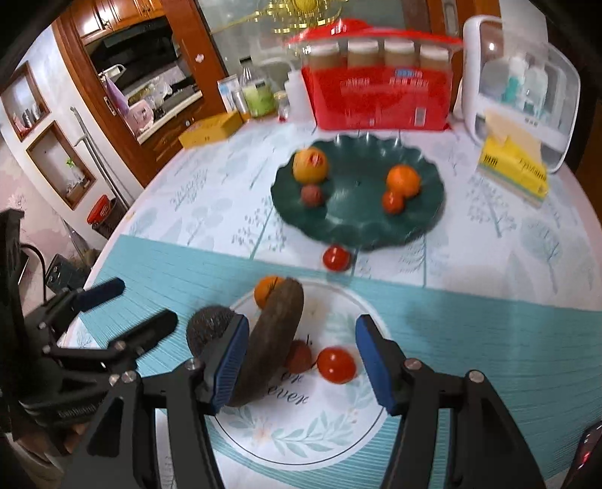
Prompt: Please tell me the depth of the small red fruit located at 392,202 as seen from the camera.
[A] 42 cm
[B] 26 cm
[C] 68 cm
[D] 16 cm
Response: [B] 26 cm

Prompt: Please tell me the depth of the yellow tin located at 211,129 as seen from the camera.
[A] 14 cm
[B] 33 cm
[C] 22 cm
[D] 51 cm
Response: [D] 51 cm

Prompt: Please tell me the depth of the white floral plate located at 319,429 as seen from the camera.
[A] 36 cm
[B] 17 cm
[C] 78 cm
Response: [B] 17 cm

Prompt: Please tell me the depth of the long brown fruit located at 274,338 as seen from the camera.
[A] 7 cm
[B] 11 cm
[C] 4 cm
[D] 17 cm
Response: [D] 17 cm

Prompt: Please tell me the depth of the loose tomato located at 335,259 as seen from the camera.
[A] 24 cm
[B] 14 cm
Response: [A] 24 cm

